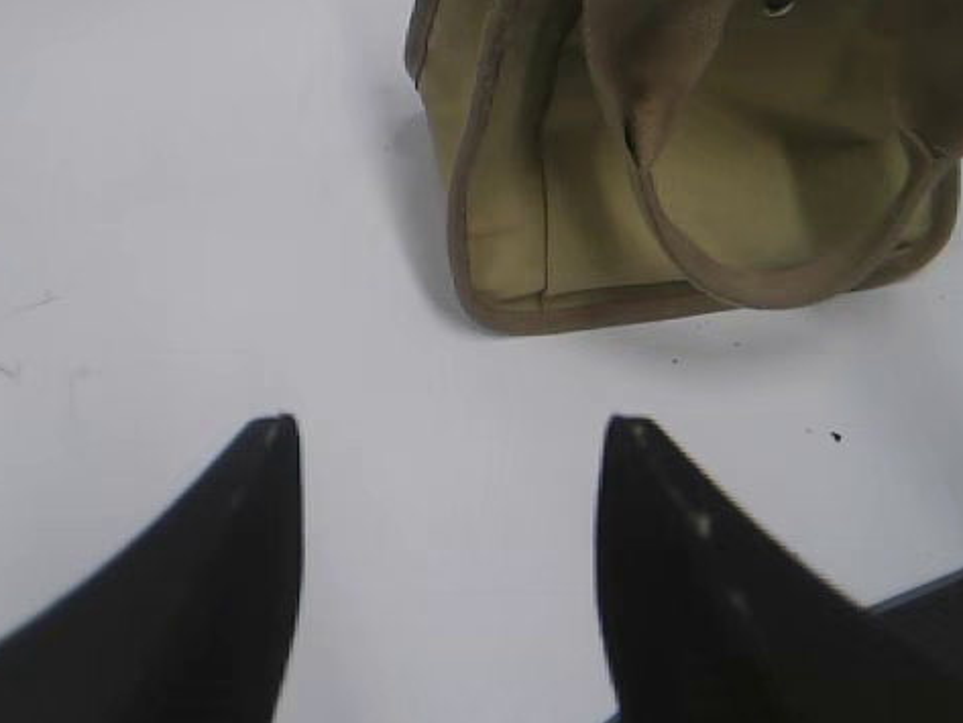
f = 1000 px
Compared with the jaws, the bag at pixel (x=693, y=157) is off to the right.
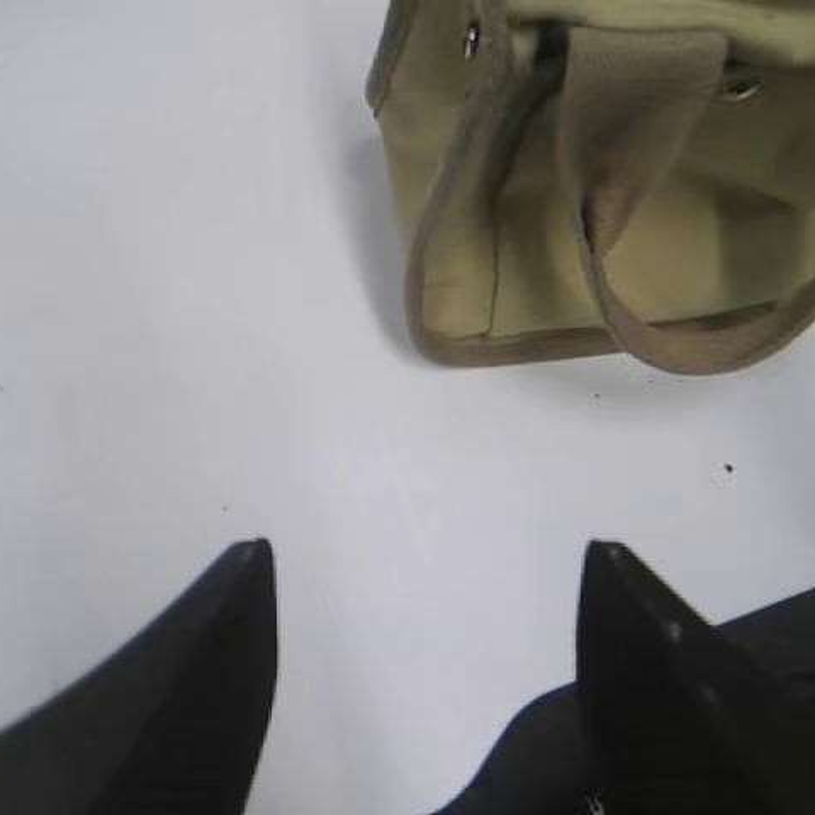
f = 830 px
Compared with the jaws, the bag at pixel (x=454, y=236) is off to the right.
